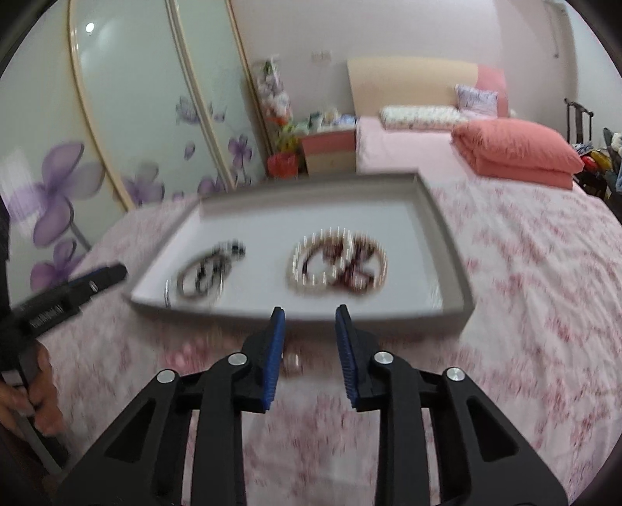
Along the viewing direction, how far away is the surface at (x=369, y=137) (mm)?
Around 1406 mm
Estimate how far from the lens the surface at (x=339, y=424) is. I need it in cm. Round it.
Around 12 cm
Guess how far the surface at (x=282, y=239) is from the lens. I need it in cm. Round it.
Around 27 cm
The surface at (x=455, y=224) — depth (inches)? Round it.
Around 9 in
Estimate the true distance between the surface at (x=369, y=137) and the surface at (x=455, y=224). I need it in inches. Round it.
Around 55 in
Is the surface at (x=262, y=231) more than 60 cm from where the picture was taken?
No
